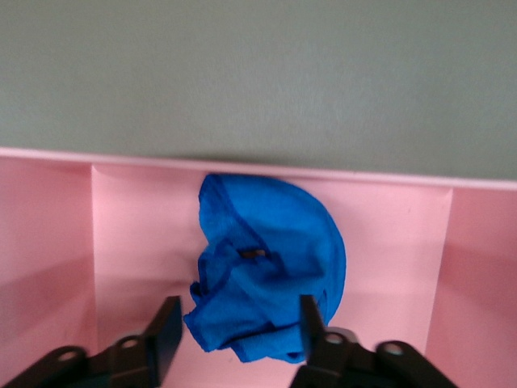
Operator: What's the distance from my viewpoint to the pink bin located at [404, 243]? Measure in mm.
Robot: About 269 mm.
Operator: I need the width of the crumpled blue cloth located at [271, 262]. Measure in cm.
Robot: About 12.0 cm.
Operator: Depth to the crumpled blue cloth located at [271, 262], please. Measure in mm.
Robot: About 242 mm.
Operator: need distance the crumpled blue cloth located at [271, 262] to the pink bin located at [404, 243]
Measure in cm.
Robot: About 12.0 cm.
